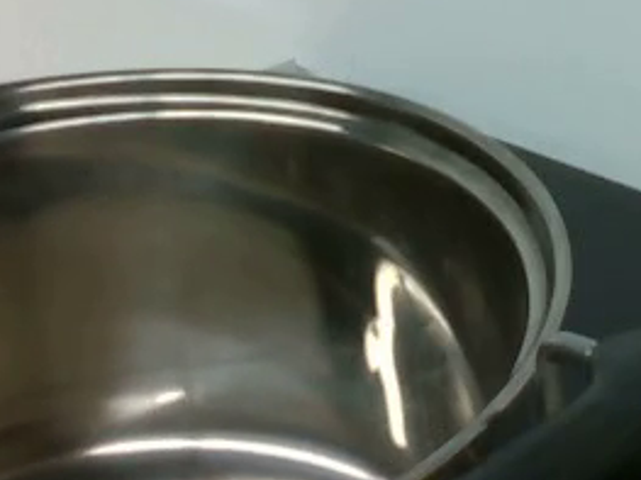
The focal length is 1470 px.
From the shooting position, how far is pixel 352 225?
1.422 feet

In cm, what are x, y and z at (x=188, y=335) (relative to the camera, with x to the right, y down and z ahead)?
(-3.9, 2.9, 45.7)

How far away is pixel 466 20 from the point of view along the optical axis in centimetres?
68.6

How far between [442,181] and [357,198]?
3.4 cm

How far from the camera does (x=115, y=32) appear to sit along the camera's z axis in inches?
32.62

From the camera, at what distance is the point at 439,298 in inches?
16.32

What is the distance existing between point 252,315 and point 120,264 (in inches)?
1.64

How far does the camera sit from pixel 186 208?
0.449 metres

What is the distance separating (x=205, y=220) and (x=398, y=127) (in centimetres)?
6.8

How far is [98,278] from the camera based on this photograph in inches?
17.76

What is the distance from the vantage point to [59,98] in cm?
44.0

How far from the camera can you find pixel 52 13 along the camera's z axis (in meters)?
0.858

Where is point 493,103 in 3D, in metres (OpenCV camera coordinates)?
(0.082, -0.065, 0.696)

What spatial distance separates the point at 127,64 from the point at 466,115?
0.620ft

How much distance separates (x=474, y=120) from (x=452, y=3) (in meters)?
0.059

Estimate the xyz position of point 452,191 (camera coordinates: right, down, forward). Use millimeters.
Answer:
(36, -13, 402)

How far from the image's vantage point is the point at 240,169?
44.4 cm
